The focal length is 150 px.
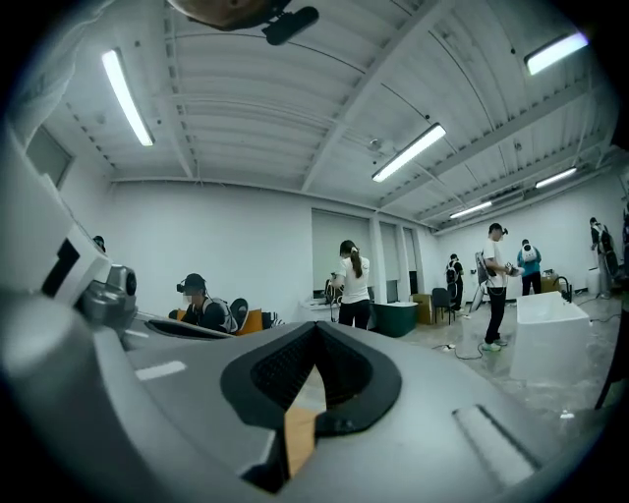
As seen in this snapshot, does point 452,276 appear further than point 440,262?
No

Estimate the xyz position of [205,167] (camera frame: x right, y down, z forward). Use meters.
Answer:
(-1.791, -1.327, 1.887)

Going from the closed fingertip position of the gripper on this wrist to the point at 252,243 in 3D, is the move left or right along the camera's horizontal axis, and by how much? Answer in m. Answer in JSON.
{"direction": "left", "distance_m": 0.999}

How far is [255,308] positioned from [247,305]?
0.341 m

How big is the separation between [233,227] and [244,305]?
1181mm

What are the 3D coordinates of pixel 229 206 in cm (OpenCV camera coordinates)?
(-140.9, -69.2, 214.4)

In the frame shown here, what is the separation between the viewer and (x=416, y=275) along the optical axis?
3798 millimetres

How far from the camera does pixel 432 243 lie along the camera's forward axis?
4.114m

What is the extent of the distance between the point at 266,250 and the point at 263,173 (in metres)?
1.281

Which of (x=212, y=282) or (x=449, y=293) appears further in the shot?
(x=449, y=293)

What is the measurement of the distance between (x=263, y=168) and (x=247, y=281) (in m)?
1.777

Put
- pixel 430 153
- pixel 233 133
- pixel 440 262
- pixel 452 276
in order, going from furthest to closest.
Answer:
pixel 440 262, pixel 452 276, pixel 430 153, pixel 233 133

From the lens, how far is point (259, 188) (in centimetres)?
240.6

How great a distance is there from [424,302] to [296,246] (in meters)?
2.923

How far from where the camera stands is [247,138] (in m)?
1.532

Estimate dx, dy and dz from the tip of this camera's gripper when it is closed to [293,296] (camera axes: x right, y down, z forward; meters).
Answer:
(-0.367, 0.680, 2.163)

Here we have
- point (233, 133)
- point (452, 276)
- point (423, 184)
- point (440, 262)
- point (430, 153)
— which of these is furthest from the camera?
point (440, 262)

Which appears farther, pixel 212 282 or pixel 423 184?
pixel 423 184

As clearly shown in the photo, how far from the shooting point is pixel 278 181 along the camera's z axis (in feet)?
7.740

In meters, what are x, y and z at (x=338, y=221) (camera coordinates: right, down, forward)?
(0.447, -0.589, 3.047)

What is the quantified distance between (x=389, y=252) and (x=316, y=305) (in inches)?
96.64

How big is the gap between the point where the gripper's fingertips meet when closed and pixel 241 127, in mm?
2158

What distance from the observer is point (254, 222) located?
7.412 feet

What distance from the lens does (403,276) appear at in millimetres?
3439

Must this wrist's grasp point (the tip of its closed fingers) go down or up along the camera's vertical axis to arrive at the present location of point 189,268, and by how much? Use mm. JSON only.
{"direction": "down", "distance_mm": 220}

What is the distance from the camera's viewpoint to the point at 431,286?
367.6 cm

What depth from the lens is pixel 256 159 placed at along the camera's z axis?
192.7cm
